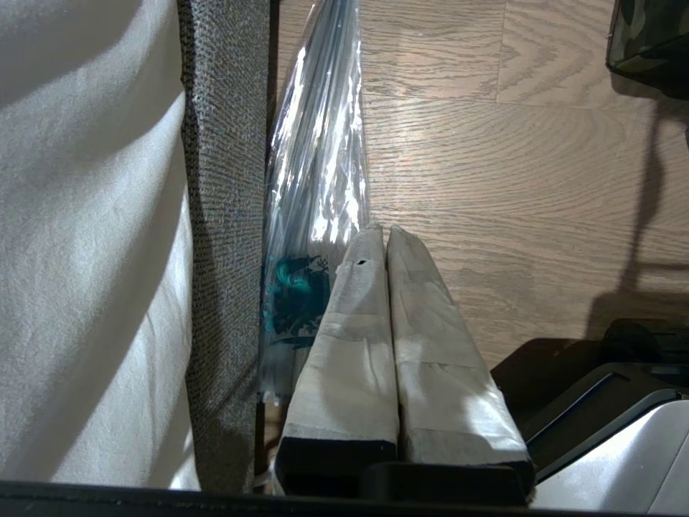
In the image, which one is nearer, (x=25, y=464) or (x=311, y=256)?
(x=25, y=464)

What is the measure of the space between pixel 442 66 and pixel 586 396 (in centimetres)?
39.0

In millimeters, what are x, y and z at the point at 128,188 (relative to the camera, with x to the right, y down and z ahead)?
(-89, -29, 190)

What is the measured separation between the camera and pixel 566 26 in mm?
547

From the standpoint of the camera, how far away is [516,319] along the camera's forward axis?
0.587 meters

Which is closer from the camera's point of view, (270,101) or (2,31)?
(2,31)

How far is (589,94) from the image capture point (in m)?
0.555

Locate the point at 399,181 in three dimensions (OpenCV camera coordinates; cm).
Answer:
(6.5, -9.4, 57.0)

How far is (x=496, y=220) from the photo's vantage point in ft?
1.882

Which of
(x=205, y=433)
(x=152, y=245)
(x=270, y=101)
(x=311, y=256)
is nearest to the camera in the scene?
(x=152, y=245)

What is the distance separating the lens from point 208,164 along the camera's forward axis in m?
0.279

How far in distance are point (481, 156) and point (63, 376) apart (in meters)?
0.511

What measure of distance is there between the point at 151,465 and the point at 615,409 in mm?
345

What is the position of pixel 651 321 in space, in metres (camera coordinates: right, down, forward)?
(0.381, 0.078, 0.581)

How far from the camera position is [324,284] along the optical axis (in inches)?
19.22

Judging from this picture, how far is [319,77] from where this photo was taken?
534mm

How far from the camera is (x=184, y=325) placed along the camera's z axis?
24.0 cm

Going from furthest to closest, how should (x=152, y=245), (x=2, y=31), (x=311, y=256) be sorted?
(x=311, y=256) → (x=152, y=245) → (x=2, y=31)

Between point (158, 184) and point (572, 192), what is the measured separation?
1.674 ft

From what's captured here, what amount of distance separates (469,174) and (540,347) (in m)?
0.236

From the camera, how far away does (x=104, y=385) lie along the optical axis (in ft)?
0.592

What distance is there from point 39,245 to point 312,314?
1.167ft

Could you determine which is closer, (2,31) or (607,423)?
(2,31)
